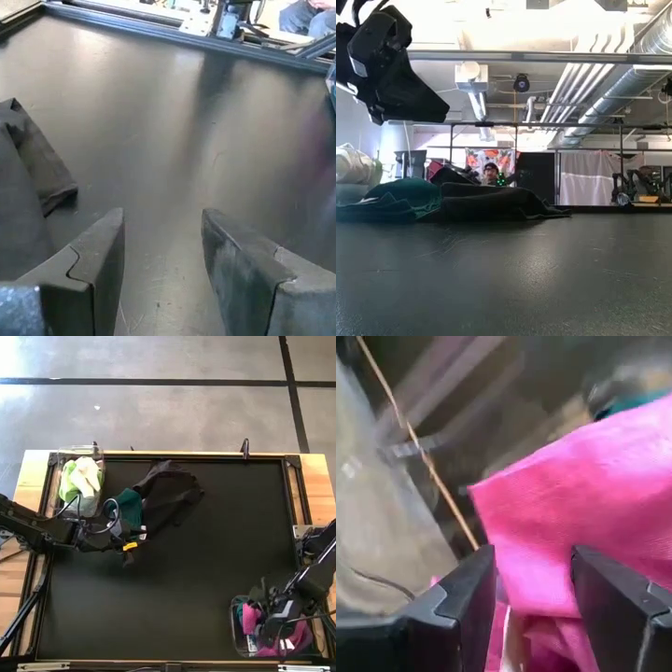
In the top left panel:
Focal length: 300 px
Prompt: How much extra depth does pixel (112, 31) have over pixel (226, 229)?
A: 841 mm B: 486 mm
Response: B

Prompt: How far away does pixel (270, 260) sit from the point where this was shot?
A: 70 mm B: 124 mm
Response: A

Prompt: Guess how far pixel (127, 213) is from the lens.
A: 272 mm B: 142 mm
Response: A

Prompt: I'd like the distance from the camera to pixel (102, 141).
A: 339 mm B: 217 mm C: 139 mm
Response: A

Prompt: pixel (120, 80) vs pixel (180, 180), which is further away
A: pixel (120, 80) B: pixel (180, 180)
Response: A

